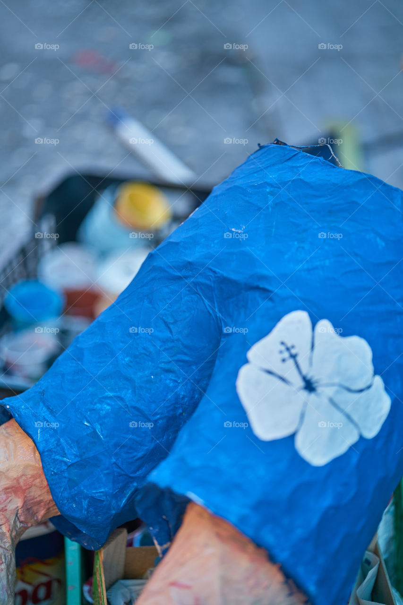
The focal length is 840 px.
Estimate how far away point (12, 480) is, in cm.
83.4
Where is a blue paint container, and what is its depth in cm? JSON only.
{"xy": [32, 304], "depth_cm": 126.8}
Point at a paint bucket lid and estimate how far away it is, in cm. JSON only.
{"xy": [68, 267], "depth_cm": 136.1}
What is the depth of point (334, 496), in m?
0.76
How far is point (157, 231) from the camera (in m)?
1.38
